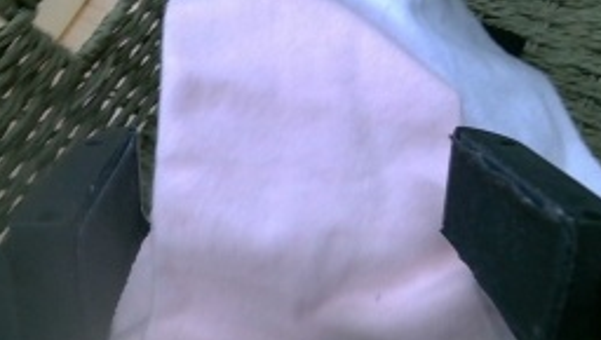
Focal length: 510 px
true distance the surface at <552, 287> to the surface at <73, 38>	27.6 centimetres
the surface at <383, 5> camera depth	15.2 centimetres
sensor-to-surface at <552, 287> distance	7.4 centimetres
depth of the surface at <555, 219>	7.2 centimetres
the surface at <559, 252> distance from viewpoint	7.2 centimetres
